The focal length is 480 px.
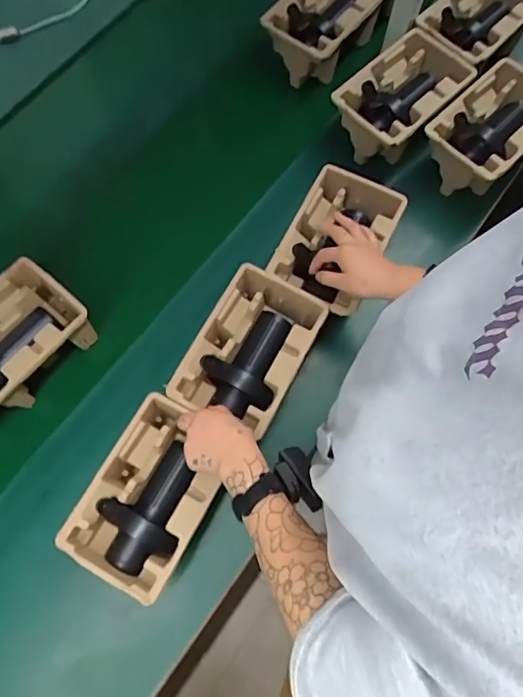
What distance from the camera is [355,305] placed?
687 mm

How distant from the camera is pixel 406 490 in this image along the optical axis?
0.880 ft

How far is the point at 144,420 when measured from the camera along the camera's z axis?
0.65 m

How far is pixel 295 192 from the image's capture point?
0.85m

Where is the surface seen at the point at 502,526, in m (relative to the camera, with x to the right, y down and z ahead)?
(0.106, 0.079, 0.213)

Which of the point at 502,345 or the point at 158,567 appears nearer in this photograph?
the point at 502,345

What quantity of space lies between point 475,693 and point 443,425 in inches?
4.82

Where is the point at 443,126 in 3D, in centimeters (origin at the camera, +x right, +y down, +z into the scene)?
(29.0, -35.4, 76.8)

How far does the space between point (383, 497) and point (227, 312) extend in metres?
0.45

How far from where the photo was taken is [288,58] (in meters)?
0.87

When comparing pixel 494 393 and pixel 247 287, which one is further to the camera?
pixel 247 287

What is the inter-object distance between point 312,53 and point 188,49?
488 millimetres

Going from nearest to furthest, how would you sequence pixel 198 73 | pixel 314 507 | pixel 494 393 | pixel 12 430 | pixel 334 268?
pixel 494 393
pixel 314 507
pixel 334 268
pixel 12 430
pixel 198 73

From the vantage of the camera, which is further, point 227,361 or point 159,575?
point 227,361

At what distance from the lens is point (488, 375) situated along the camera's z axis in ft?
0.84

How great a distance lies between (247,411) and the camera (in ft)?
2.16

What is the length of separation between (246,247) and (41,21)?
62.9 centimetres

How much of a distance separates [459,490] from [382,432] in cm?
7.7

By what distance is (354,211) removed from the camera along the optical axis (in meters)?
0.77

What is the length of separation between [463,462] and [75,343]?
64.8 cm

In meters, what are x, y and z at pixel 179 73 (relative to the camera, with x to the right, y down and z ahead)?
(-0.212, -0.707, 1.239)

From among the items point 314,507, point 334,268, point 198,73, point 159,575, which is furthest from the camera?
point 198,73

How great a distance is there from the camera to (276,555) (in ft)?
1.46
